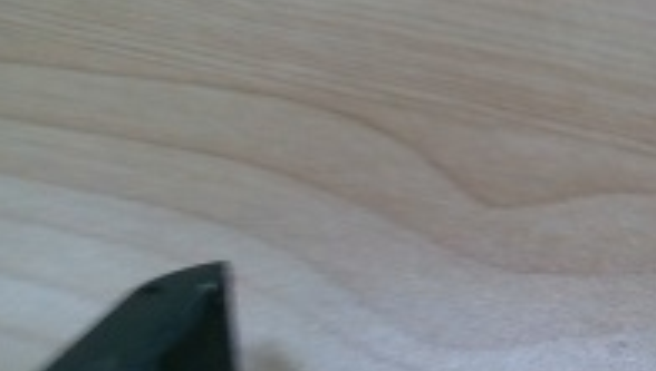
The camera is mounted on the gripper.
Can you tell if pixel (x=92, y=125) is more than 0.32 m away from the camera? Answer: No
